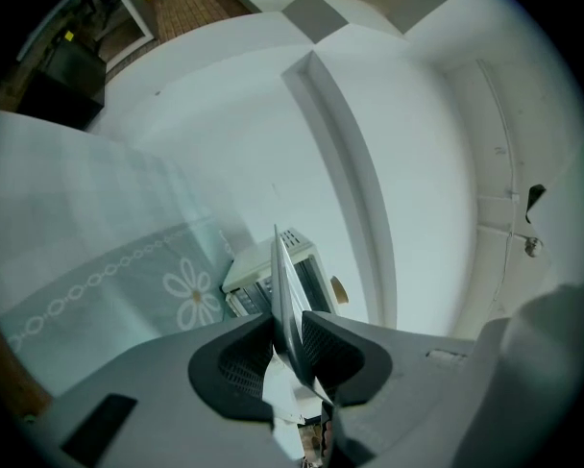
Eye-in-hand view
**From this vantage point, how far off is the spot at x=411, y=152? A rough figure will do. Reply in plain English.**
From the viewpoint of this photo, the spot at x=411, y=152 is 60 centimetres away.

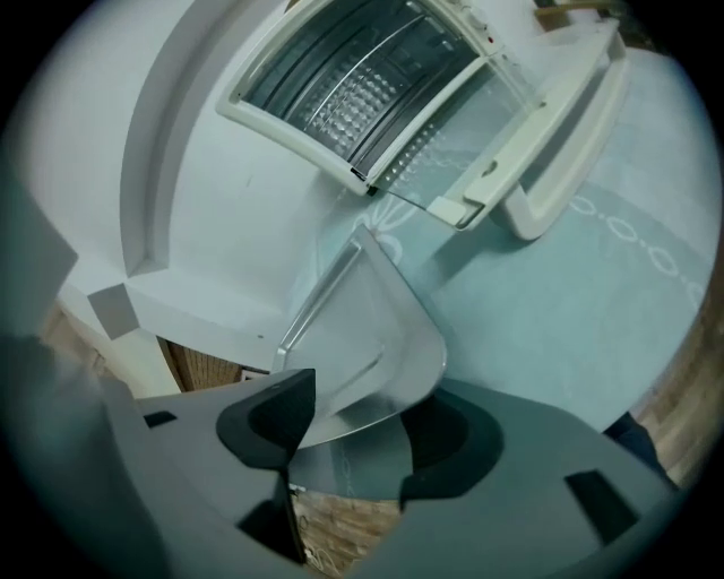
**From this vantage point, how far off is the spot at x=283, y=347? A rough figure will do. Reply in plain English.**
From the viewpoint of this photo, the spot at x=283, y=347 is 29 centimetres away.

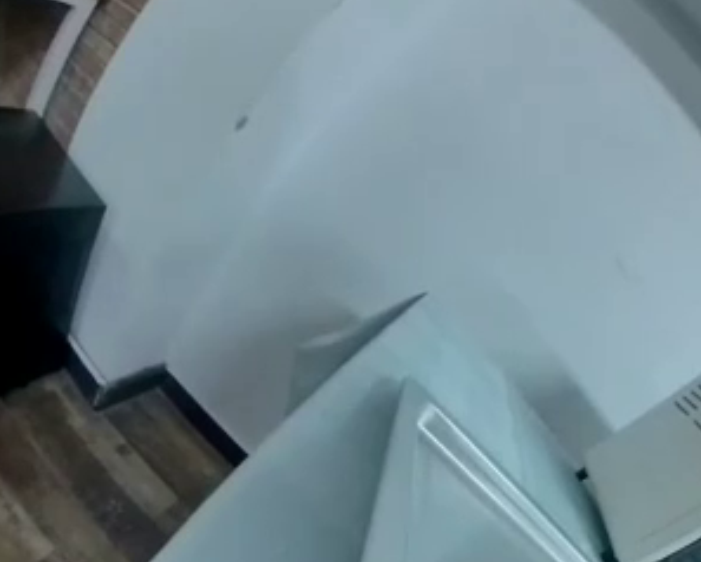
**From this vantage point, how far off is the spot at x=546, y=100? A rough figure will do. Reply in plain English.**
From the viewpoint of this photo, the spot at x=546, y=100 is 57 centimetres away.

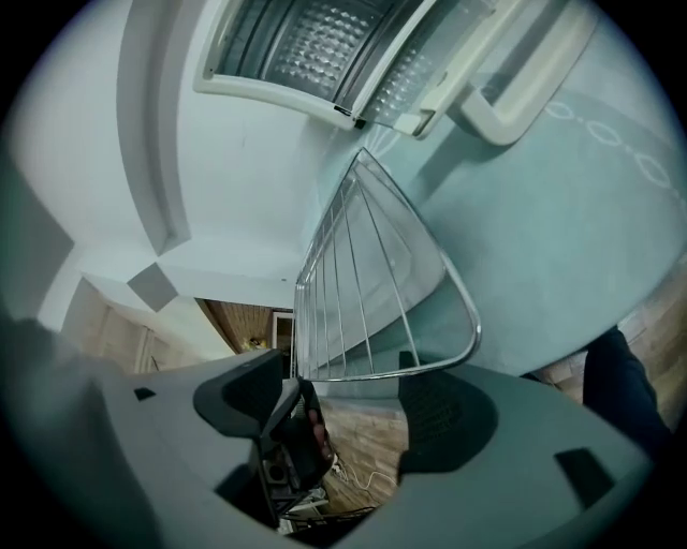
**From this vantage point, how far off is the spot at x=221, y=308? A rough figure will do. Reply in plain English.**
From the viewpoint of this photo, the spot at x=221, y=308 is 145 centimetres away.

